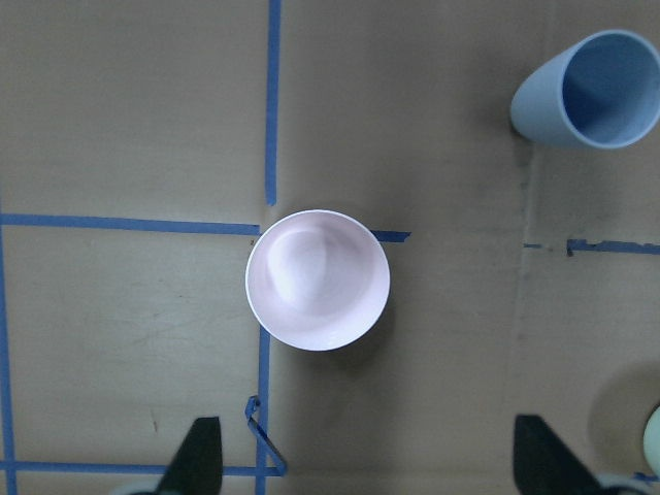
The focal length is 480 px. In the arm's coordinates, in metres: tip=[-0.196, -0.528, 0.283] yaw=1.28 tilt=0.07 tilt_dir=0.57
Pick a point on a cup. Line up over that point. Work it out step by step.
Cup: at (592, 97)
Going straight down, the gripper lands at: (329, 266)
Offset right in the image ~ 0.215 m
Offset up in the image ~ 0.145 m
Image right, in the arm's axes = (cos(yaw), sin(yaw)) = (cos(1.28), sin(1.28)) = (0.287, 0.958)
Image up, in the arm's axes = (-sin(yaw), cos(yaw)) = (-0.958, 0.287)
Move = offset right * image right + offset up * image up = 0.215 * (0.287, 0.958) + 0.145 * (-0.958, 0.287) = (-0.077, 0.248) m
New position = tip + move = (-0.196, -0.528) + (-0.077, 0.248) = (-0.273, -0.280) m
Length of the move = sqrt((-0.077)**2 + 0.248**2) = 0.260 m
Lined up already (within 0.02 m)? 0.260 >= 0.02, so no
